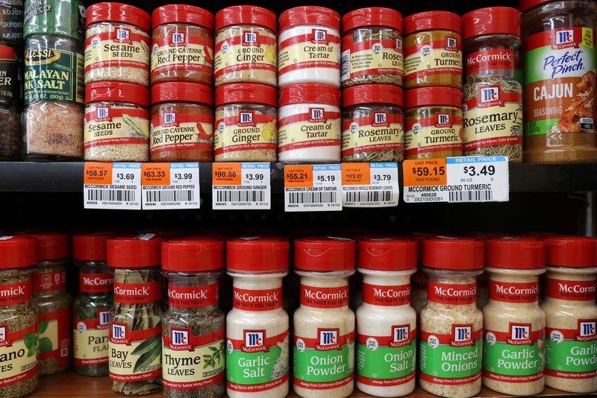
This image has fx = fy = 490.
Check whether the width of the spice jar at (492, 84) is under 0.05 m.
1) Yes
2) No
1)
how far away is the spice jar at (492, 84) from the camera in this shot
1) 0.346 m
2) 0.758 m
1)
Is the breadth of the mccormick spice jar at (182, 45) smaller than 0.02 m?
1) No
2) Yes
1)
